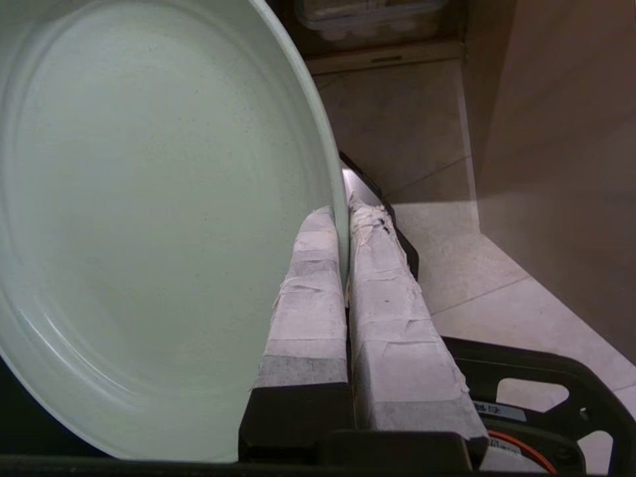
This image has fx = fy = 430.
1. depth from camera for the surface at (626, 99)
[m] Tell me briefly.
The depth of the surface at (626, 99) is 0.241m.
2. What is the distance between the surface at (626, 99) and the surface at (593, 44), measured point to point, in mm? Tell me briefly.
The 3D distance between the surface at (626, 99) and the surface at (593, 44) comes to 54mm.
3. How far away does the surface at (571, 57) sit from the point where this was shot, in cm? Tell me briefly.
Measured from the camera, the surface at (571, 57) is 31.3cm away.
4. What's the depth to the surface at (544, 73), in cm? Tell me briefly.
Relative to the camera, the surface at (544, 73) sits at a depth of 38.2cm.
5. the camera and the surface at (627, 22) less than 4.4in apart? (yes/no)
no
